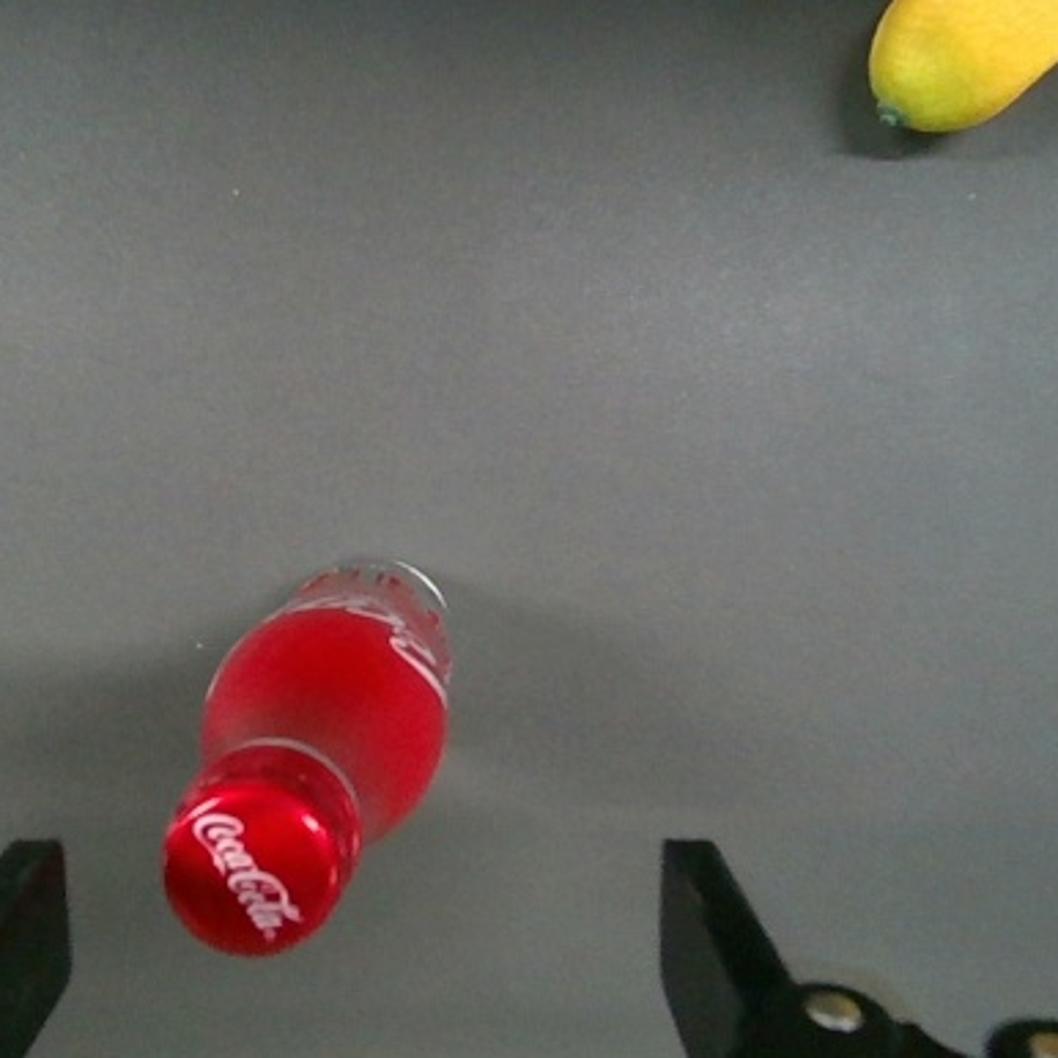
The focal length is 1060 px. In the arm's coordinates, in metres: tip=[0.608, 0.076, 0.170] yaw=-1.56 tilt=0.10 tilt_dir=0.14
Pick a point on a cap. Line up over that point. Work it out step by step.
Cap: pixel (261, 842)
Where the gripper would land: (352, 862)
Gap right in the picture ≈ -0.011 m
Gap up in the picture ≈ 0.007 m
Picture right, in the arm's axes = (cos(yaw), sin(yaw)) = (cos(-1.56), sin(-1.56)) = (0.011, -1.000)
Picture up, in the arm's axes = (-sin(yaw), cos(yaw)) = (1.000, 0.011)
Move = gap right * picture right + gap up * picture up = -0.011 * (0.011, -1.000) + 0.007 * (1.000, 0.011) = (0.007, 0.011) m
Target = tip + move = (0.608, 0.076) + (0.007, 0.011) = (0.615, 0.087) m
Distance to move = sqrt(0.007^2 + 0.011^2) = 0.013 m
Already lined up (within 0.02 m)? 0.013 < 0.02, so yes
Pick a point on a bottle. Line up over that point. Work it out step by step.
Bottle: pixel (330, 697)
Where the gripper would land: (352, 862)
Gap right in the picture ≈ -0.006 m
Gap up in the picture ≈ 0.018 m
Picture right, in the arm's axes = (cos(yaw), sin(yaw)) = (cos(-1.56), sin(-1.56)) = (0.011, -1.000)
Picture up, in the arm's axes = (-sin(yaw), cos(yaw)) = (1.000, 0.011)
Move = gap right * picture right + gap up * picture up = -0.006 * (0.011, -1.000) + 0.018 * (1.000, 0.011) = (0.018, 0.006) m
Target = tip + move = (0.608, 0.076) + (0.018, 0.006) = (0.626, 0.082) m
Distance to move = sqrt(0.018^2 + 0.006^2) = 0.019 m
Already lined up (within 0.02 m)? 0.019 < 0.02, so yes
